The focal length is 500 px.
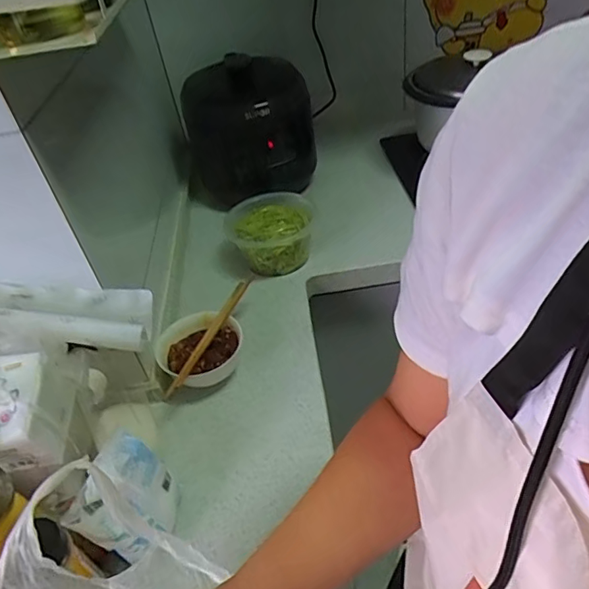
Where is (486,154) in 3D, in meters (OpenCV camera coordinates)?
(0.088, -0.064, 0.230)

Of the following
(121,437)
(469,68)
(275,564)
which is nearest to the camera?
(275,564)

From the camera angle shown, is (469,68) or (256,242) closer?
(256,242)

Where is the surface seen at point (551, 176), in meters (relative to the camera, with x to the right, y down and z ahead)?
(0.108, -0.049, 0.210)

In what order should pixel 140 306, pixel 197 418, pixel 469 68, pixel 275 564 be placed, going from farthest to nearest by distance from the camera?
1. pixel 469 68
2. pixel 197 418
3. pixel 140 306
4. pixel 275 564

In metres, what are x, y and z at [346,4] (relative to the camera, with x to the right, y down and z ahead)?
(0.116, -0.641, 1.105)

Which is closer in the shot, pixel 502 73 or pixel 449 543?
pixel 502 73

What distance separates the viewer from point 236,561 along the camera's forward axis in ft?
1.814

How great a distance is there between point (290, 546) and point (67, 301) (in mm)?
431

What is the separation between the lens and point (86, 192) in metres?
0.754

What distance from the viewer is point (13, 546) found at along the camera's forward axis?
0.346 meters

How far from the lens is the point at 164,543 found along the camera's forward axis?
40.6 centimetres

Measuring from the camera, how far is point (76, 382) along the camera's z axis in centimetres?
52.1

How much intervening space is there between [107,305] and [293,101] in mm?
611

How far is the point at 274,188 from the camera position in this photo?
39.84 inches

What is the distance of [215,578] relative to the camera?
40.2 cm

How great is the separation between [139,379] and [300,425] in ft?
0.788

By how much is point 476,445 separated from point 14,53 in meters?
0.471

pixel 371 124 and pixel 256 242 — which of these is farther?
pixel 371 124

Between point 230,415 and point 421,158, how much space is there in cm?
81.8

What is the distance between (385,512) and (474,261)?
19.6 cm

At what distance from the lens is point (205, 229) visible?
3.728 ft

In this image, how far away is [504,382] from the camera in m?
0.232
